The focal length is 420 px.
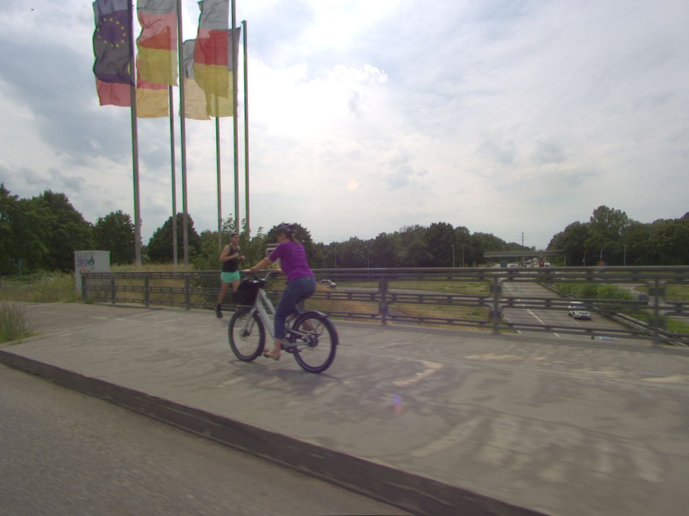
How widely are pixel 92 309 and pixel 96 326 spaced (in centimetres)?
418

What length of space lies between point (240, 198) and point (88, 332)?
2296 cm

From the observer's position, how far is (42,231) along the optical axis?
5860 centimetres

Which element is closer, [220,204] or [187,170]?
[187,170]

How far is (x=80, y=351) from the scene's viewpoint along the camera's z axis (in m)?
6.98

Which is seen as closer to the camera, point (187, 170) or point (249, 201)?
point (187, 170)

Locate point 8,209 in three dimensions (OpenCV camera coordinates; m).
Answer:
(-42.93, -5.90, 56.57)

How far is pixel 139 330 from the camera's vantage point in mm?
8805

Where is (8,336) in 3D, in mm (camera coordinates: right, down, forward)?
(-6408, 1442, 8403)

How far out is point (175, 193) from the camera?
35669 mm

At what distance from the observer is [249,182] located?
3436 cm

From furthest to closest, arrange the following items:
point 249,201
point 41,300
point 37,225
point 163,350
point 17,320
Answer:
point 37,225
point 249,201
point 41,300
point 17,320
point 163,350

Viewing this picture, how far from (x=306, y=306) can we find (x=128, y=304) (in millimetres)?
11299

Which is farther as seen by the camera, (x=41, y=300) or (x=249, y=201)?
(x=249, y=201)

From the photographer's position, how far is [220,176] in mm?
36467

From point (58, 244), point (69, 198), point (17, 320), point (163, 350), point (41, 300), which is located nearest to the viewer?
point (163, 350)

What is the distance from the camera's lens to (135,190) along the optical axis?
32.6 meters

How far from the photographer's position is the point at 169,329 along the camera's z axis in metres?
8.74

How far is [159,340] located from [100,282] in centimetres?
976

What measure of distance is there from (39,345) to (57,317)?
4.72m

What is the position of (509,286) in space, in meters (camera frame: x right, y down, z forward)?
(2.61, 0.44, 6.62)

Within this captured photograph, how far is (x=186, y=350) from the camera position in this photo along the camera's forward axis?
679cm

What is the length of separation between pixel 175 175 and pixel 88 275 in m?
21.4
